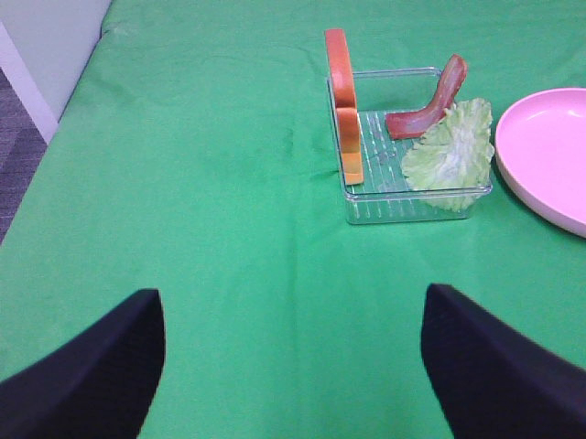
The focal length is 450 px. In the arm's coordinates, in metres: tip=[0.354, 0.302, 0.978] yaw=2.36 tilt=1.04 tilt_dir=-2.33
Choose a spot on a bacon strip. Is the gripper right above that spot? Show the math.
Bacon strip: pixel (409, 123)
Going straight down, the gripper lands: below the image
Error right in the image ~ 0.134 m
Error up in the image ~ 0.349 m
Image right, in the arm's axes = (cos(yaw), sin(yaw)) = (cos(2.36), sin(2.36)) = (-0.710, 0.704)
Image up, in the arm's axes = (-sin(yaw), cos(yaw)) = (-0.704, -0.710)
Move = error right * image right + error up * image up = 0.134 * (-0.710, 0.704) + 0.349 * (-0.704, -0.710) = (-0.341, -0.153) m
Goal = tip + move = (0.354, 0.302) + (-0.341, -0.153) = (0.013, 0.149) m
Length of the move = sqrt((-0.341)**2 + (-0.153)**2) = 0.374 m
Lined up (within 0.02 m)? 0.374 >= 0.02, so no
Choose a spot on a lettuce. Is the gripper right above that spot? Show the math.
Lettuce: pixel (450, 157)
Going straight down, the gripper lands: below the image
Error right in the image ~ 0.160 m
Error up in the image ~ 0.273 m
Image right, in the arm's axes = (cos(yaw), sin(yaw)) = (cos(2.36), sin(2.36)) = (-0.710, 0.704)
Image up, in the arm's axes = (-sin(yaw), cos(yaw)) = (-0.704, -0.710)
Move = error right * image right + error up * image up = 0.160 * (-0.710, 0.704) + 0.273 * (-0.704, -0.710) = (-0.306, -0.081) m
Goal = tip + move = (0.354, 0.302) + (-0.306, -0.081) = (0.048, 0.221) m
Length of the move = sqrt((-0.306)**2 + (-0.081)**2) = 0.317 m
Lined up (within 0.02 m)? 0.317 >= 0.02, so no
